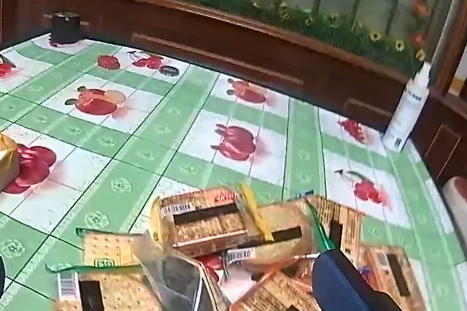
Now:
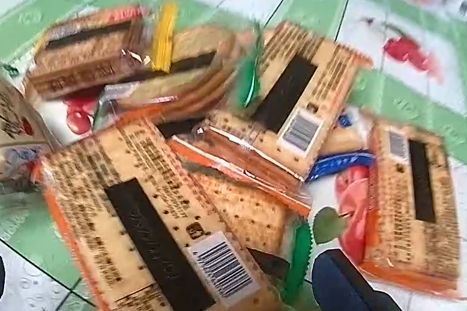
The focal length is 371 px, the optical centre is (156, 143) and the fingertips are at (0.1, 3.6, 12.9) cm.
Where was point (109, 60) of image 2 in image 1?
[237, 236]
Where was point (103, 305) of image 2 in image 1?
out of view
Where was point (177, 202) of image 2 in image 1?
out of view
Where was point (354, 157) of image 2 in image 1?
[362, 271]
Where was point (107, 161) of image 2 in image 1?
[275, 298]
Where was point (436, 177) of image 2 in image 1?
[405, 272]
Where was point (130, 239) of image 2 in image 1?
out of view
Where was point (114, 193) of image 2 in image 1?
out of view
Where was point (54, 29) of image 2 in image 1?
[168, 204]
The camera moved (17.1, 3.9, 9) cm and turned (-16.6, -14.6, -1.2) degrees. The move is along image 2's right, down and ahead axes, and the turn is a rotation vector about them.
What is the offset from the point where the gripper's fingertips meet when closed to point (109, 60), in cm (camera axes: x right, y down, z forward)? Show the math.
Match in image 1: (237, 236)
Lens distortion: small
Without the rotation = (237, 236) rotated by (16.6, 14.6, 1.2) degrees = (339, 132)
Shift in x = 339 - 109 = 230 px
Pixels from centre = 339 - 156 = 183 px
Depth = (focal length * move right - pixels from centre * move ahead) / shift = (371 * 17.1 - 183 * 9) / 230 = (6344.1 - 1647) / 230 = 4697.1 / 230 = 20.4 cm
Right of the camera = (x - centre x) * depth / focal length = (109 - 156) * 20.4 / 371 = -2.6 cm
Down from the camera = (y - centre y) * depth / focal length = (60 - 143) * 20.4 / 371 = -4.6 cm
From the fingertips = (right, down, depth) - fingertips = (-2.6, -4.6, 20.4) - (0.1, 3.6, 12.9) = (-2.7, -8.2, 7.5) cm
Between the fingers? no
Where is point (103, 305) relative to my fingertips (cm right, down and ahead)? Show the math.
Match in image 1: out of view, so can't triangulate
Estimated depth ~ 11.8 cm
Right of the camera ~ -1.8 cm
Down from the camera ~ 5.6 cm
From the fingertips = (right, down, depth) - fingertips = (-1.8, 5.6, 11.8) - (0.1, 3.6, 12.9) = (-1.9, 2.0, -1.1) cm
Between the fingers? maybe
